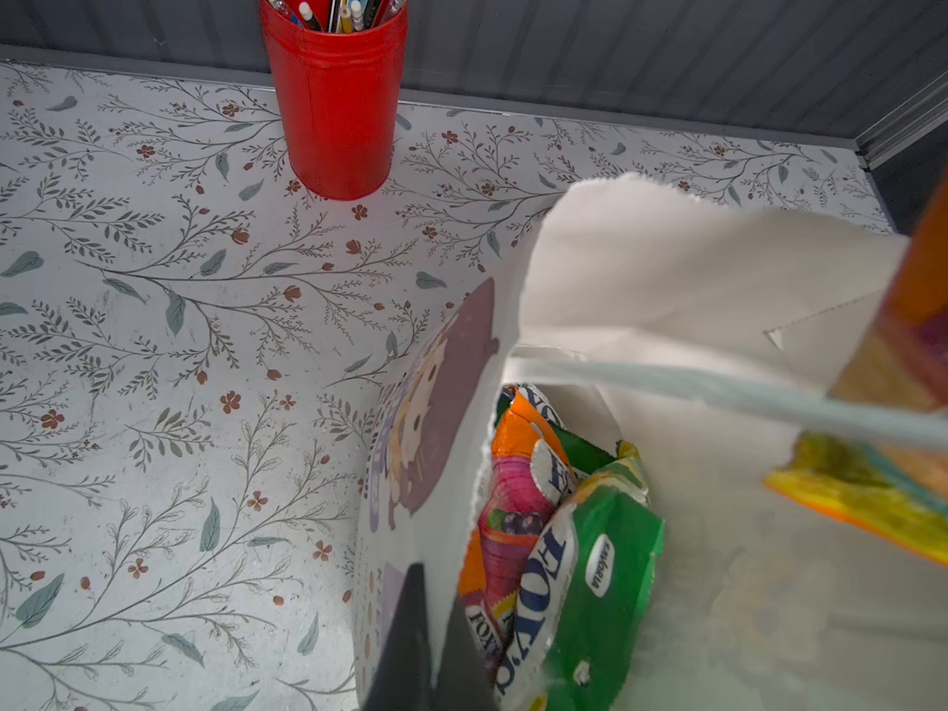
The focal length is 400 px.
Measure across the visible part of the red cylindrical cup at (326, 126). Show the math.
Actual size: about 14.3 cm
Edges: (323, 196), (332, 33)
Size in the image = sqrt((332 - 323)^2 + (196 - 33)^2) = 163 px
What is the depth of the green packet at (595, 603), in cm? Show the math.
Actual size: about 6.4 cm
Edges: (520, 584), (642, 616)
Size in the image = sqrt((642 - 520)^2 + (616 - 584)^2) = 126 px
Depth = focal length * actual size / size in the image = 400 * 6.4 / 126 = 20.3 cm
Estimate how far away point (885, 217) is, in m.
0.546
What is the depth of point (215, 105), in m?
0.422
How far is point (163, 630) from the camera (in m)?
0.280
